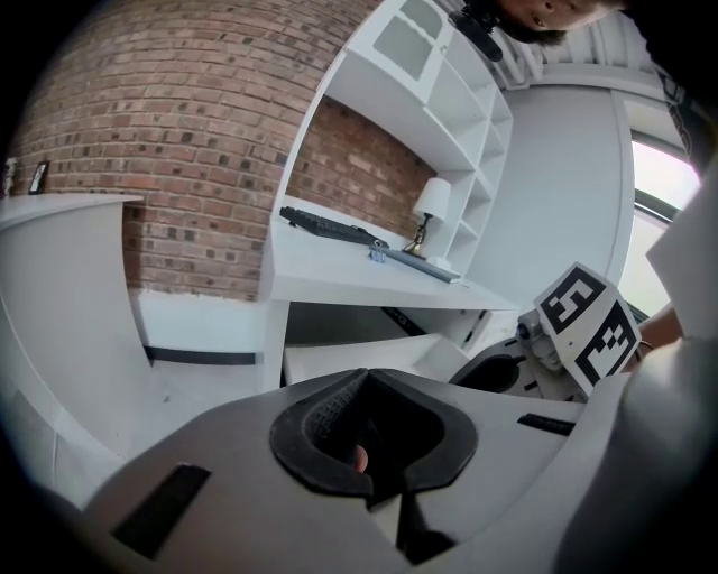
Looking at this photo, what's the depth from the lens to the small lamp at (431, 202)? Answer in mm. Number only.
658
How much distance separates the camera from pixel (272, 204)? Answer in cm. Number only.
58.1
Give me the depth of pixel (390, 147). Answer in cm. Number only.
68.7
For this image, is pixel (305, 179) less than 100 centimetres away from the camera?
yep
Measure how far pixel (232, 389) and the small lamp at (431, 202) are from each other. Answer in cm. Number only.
124.7
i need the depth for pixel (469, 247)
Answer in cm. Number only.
87.5
